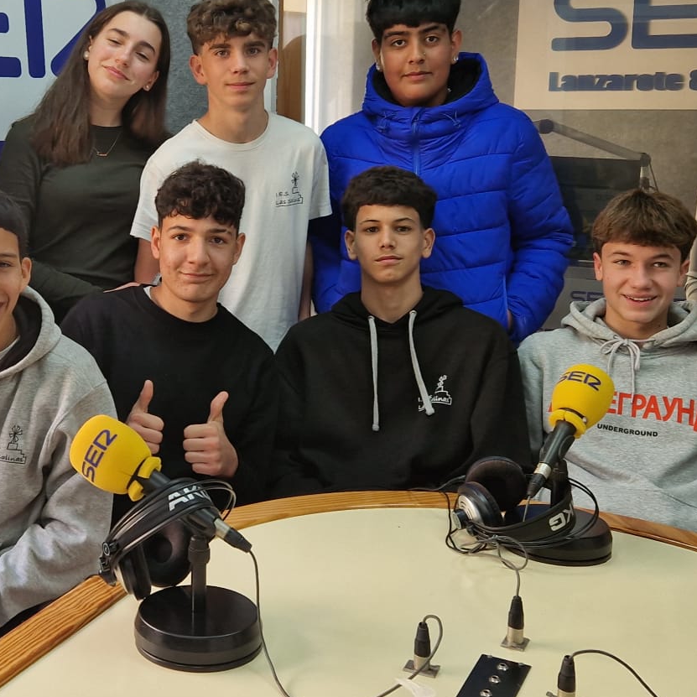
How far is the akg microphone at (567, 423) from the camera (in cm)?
135.9
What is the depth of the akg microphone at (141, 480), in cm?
120.8
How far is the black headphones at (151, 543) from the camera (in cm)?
119.0
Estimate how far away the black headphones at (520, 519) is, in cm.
143.7
